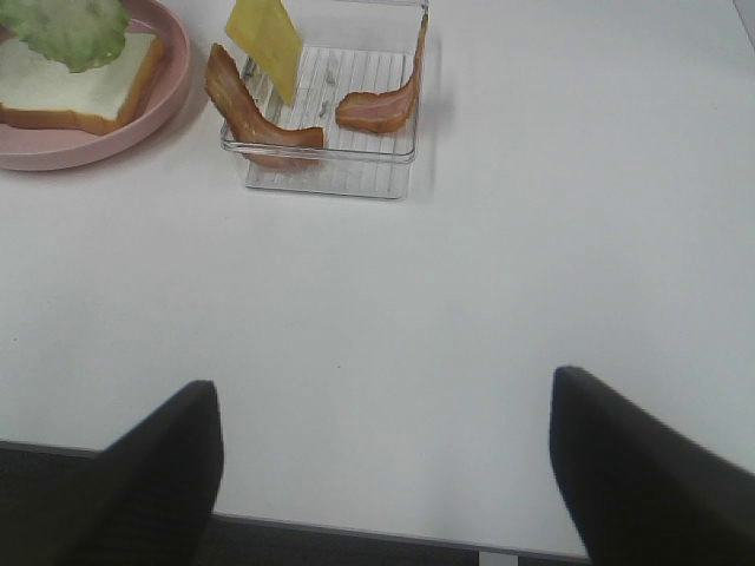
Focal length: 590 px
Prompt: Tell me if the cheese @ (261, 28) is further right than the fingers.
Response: No.

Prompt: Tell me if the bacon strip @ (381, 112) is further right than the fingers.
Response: Yes.

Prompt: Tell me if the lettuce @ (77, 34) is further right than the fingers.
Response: No.

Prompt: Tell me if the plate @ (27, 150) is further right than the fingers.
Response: No.

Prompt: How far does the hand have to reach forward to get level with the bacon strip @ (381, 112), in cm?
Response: 36.7 centimeters.

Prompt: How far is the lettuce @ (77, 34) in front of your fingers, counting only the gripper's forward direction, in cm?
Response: 36.8 centimeters.

